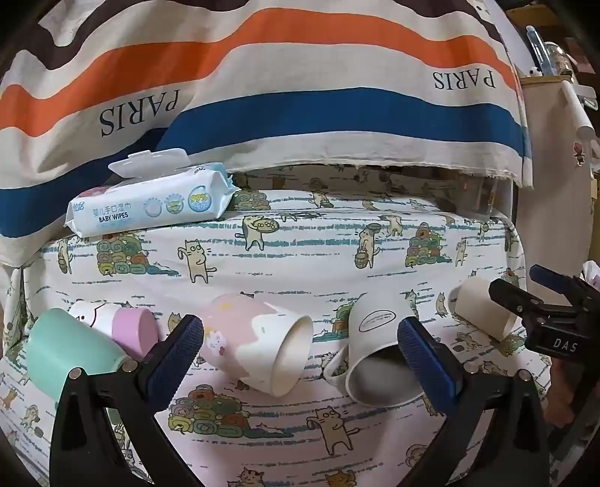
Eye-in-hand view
Which one is farther, camera-wise: the cat-print cloth at pixel <300, 262> or the surface at <410, 381>?
=> The cat-print cloth at pixel <300, 262>
What distance is the pink-and-white cup at pixel <255, 341> from the camera at? [inches]
=> ~6.6 in
Identify the one closer to the camera: the surface at <369, 390> or the plain white cup at pixel <484, 311>.
=> The surface at <369, 390>
How far back from the lens is the lilac cup at pixel <131, 330>? [inches]
=> ~7.2 in
How far is the surface at <381, 121> beyond the surface at <113, 336> as seen from the camera? [inches]
=> ~3.5 in
Say the depth of the surface at <187, 139>. [inches]
=> ~10.1 in
Where along the depth axis is the surface at <405, 280>, counting from the camera? [inches]
=> ~11.9 in
How far from the camera would you say the surface at <353, 62> is? [inches]
=> ~9.1 in
